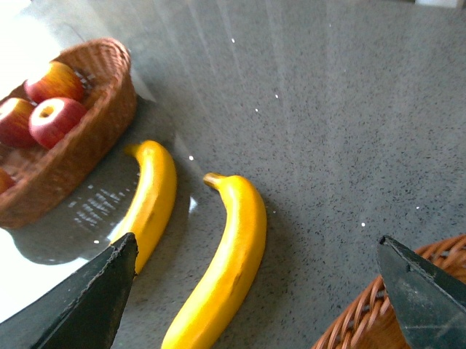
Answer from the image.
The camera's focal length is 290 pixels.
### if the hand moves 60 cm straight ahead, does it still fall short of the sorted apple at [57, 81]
no

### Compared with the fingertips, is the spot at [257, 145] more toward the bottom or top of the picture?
top

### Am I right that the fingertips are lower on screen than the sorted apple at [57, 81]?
yes

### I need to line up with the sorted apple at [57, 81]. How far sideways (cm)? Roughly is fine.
left by 27

